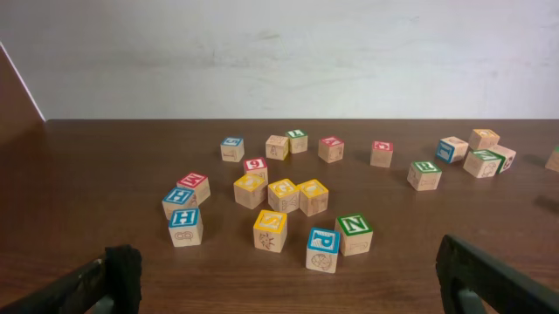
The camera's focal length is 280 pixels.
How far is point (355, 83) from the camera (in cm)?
58.3
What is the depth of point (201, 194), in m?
0.379
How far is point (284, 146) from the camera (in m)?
0.469
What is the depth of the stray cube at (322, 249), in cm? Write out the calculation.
True span: about 4.0 cm
Edge pixels: (319, 270), (325, 229)
Span in the image = sqrt((325 - 319)^2 + (270 - 229)^2) = 41 px
Depth = focal length * true span / span in the image = 280 * 4.0 / 41 = 27.3 cm
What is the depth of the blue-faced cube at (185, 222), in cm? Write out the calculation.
True span: about 3.9 cm
Edge pixels: (184, 210), (187, 245)
Span in the image = sqrt((187 - 184)^2 + (245 - 210)^2) = 35 px
Depth = focal length * true span / span in the image = 280 * 3.9 / 35 = 31.2 cm
